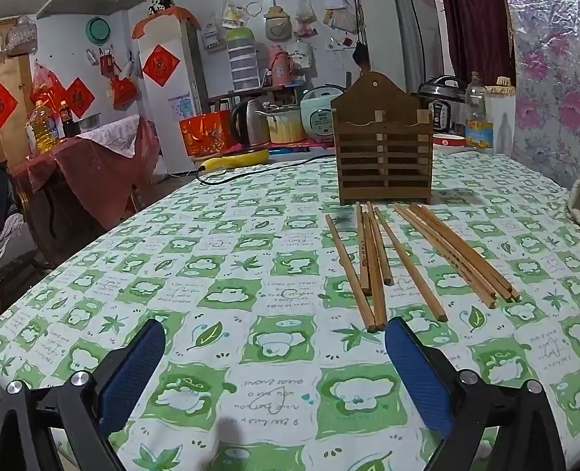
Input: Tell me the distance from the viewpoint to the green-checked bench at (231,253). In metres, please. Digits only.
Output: 0.277
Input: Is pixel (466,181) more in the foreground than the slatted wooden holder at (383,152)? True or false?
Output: false
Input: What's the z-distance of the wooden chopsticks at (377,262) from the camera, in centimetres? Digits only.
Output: 23.5
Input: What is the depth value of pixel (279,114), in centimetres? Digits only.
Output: 105.3
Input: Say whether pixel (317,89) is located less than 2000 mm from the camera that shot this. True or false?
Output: true
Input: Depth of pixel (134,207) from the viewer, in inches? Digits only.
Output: 70.3
